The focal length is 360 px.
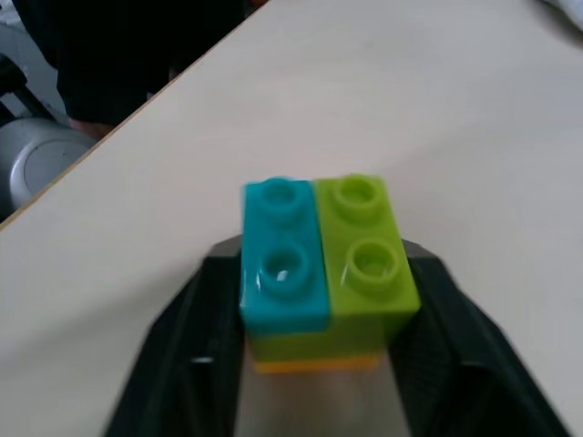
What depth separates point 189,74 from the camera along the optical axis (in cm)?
15.9

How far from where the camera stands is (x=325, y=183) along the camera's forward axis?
7.8 centimetres

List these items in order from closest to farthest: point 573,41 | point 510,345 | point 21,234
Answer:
point 510,345
point 21,234
point 573,41

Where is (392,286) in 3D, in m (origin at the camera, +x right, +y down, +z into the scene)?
(0.019, 0.013, 0.067)

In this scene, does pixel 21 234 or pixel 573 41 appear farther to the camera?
pixel 573 41

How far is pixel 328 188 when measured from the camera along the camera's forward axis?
0.254 ft

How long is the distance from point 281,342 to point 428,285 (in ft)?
0.11

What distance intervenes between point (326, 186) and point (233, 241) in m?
0.03

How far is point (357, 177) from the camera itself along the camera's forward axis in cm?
7.8

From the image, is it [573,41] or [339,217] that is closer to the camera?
[339,217]

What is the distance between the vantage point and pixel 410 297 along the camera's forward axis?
6.7cm

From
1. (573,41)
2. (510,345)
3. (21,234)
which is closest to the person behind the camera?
(510,345)

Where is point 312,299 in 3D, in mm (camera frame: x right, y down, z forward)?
(4, 15, 66)

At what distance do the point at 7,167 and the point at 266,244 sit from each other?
317 mm

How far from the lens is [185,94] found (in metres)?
0.15

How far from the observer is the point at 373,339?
7.5cm

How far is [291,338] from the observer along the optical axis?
0.07 meters

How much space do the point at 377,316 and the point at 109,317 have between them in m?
0.07

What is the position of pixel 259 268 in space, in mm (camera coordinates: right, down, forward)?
(-6, 10, 68)

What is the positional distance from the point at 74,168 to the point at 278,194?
3.53 inches

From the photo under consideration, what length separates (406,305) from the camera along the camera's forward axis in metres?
0.07

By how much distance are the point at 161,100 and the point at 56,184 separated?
0.175 feet
